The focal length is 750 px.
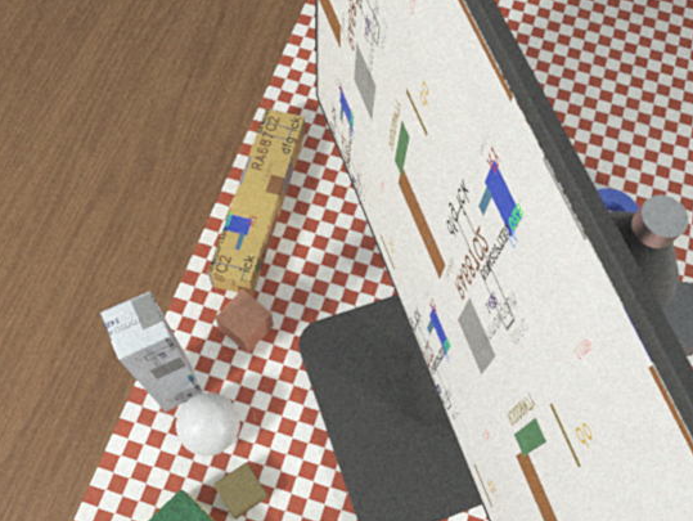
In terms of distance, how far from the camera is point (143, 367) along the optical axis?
591 millimetres

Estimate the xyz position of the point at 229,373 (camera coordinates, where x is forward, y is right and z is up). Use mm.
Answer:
(737, -115, -111)

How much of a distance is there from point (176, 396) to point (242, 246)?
16.0 cm

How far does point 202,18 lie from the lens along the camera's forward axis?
177.8 cm

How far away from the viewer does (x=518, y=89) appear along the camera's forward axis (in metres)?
0.30

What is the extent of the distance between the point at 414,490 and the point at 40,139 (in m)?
1.28

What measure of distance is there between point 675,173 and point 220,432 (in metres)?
0.58

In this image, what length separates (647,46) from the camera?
3.016ft

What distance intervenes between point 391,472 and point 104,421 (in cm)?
86.1

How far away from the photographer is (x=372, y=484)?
0.69 m

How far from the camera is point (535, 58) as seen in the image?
2.971 feet

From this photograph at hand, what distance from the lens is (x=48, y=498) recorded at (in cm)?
133.8

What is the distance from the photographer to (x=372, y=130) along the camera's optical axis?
0.54 metres

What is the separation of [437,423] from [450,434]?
1.5 centimetres

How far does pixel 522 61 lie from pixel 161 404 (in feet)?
1.67

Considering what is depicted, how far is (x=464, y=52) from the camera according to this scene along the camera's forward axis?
1.103ft

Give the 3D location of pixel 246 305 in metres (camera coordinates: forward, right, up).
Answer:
(0.725, -0.097, -0.043)

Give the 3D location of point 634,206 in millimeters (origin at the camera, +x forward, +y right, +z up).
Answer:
(807, 312, 59)
